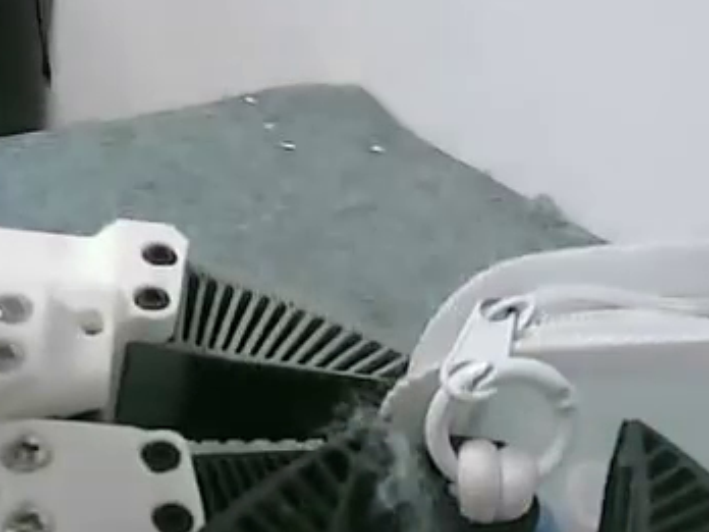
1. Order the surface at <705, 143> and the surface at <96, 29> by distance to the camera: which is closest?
surface at <705, 143>
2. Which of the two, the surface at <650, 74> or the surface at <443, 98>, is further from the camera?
surface at <443, 98>
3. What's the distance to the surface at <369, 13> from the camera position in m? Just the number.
0.756
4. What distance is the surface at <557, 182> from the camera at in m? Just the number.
0.631
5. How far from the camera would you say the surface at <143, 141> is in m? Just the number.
0.638
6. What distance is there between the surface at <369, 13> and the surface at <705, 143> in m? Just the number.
0.328
